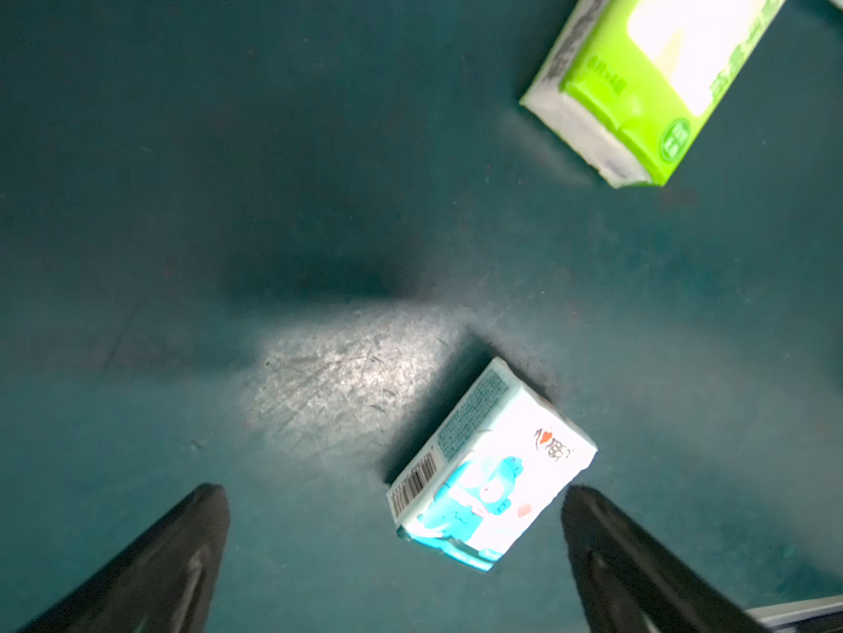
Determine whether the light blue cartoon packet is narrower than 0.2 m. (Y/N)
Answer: Y.
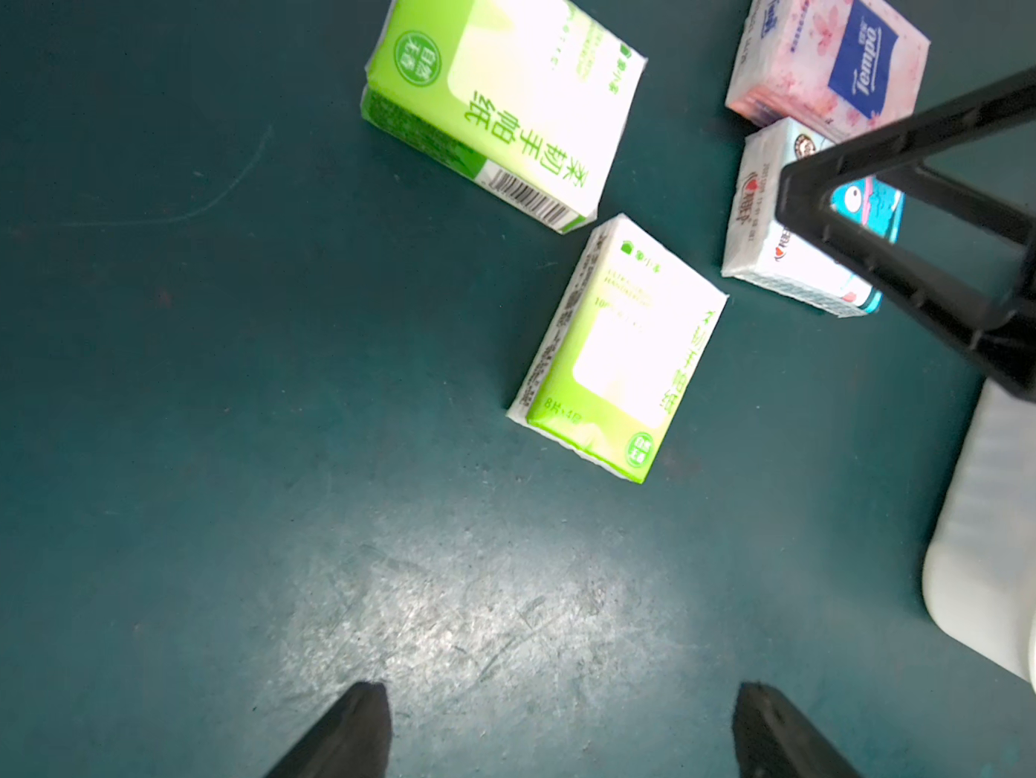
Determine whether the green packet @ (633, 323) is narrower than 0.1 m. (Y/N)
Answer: Y.
